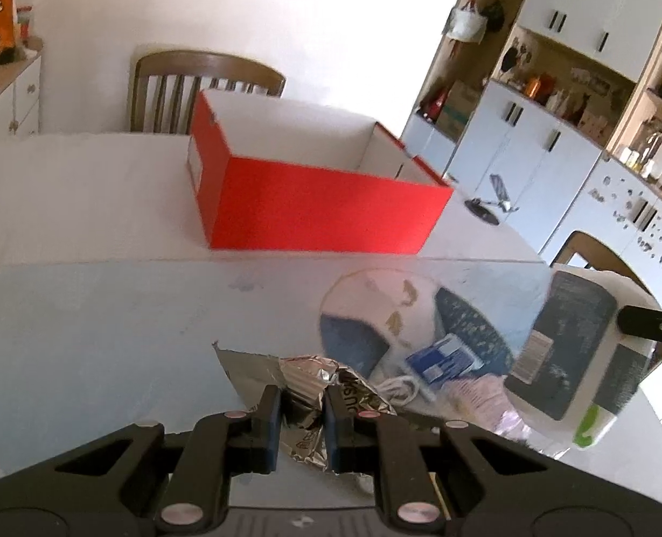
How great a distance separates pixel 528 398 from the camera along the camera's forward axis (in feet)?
0.793

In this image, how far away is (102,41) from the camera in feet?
2.889

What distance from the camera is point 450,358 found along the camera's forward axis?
379mm

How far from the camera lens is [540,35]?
209.2cm

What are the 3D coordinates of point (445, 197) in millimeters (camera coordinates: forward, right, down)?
(471, 138, -87)

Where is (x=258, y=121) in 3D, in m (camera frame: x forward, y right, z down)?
(0.533, -0.098, -0.207)

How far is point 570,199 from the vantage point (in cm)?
204.3

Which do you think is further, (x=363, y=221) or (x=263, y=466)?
(x=363, y=221)

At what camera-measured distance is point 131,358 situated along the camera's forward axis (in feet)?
0.897

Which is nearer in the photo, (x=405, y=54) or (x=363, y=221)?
(x=363, y=221)

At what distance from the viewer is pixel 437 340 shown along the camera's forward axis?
0.419 m

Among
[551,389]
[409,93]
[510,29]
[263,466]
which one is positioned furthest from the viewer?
[510,29]

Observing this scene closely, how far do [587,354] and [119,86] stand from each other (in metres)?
1.267

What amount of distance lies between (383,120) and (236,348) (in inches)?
53.34

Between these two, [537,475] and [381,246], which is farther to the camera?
[381,246]

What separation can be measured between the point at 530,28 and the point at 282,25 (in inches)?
78.36

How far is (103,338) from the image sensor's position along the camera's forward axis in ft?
0.907

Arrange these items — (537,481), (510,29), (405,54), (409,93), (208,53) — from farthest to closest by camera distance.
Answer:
(510,29)
(409,93)
(405,54)
(208,53)
(537,481)

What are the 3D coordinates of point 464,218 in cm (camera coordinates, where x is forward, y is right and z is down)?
(71.5, 24.6, -9.4)

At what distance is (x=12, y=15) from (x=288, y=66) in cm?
85.8

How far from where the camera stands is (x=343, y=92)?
133.8 centimetres

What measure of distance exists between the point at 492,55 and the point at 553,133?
0.974m

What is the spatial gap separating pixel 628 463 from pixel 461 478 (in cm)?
50.7
